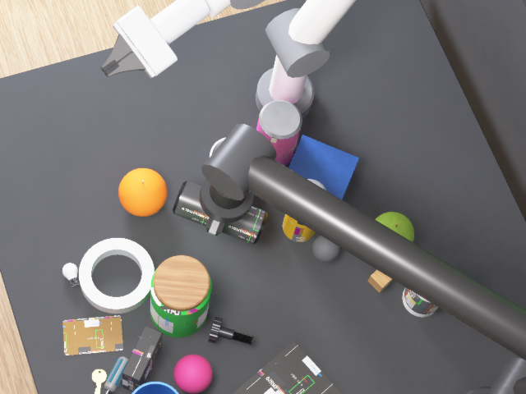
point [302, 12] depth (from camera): 169 centimeters
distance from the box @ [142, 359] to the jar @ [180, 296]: 11 centimeters
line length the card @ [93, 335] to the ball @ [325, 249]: 37 centimeters
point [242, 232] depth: 171 centimeters
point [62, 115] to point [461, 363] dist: 74 centimeters
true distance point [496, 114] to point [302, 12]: 46 centimeters
